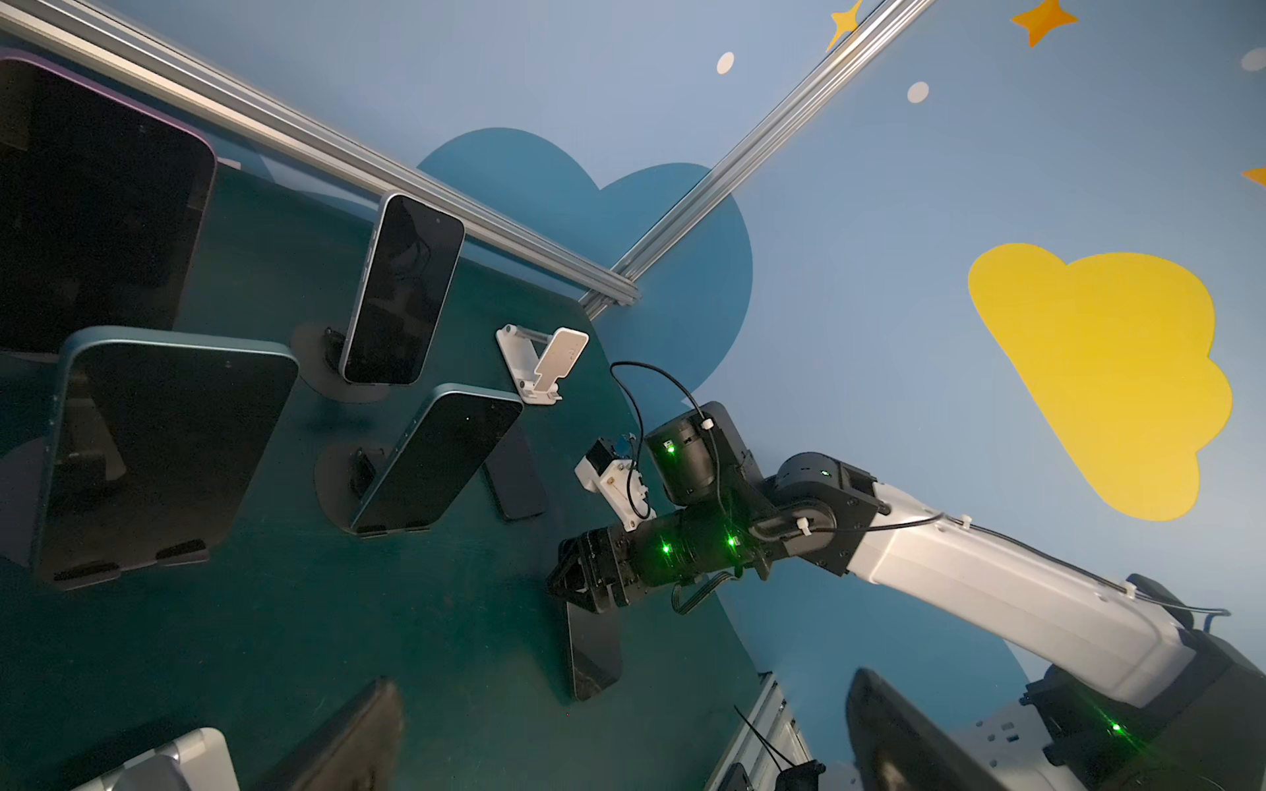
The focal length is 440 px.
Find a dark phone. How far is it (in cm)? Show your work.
Position in the image: (415, 248)
Opposite edges: (375, 383), (427, 207)
Size in the image = √((427 - 375)² + (383 - 207)²) = 184 px
Real size ≈ 13.9 cm
Distance from the camera = focal length × real size / size in the image = 440 × 13.9 / 184 = 33.2 cm
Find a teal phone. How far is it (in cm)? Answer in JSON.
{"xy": [463, 421], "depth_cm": 29.0}
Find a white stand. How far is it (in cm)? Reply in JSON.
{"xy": [538, 374], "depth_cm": 58.5}
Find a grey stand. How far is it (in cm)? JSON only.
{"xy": [318, 374], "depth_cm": 38.0}
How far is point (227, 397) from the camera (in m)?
0.192
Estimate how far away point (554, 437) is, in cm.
59.2
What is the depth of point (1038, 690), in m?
0.348
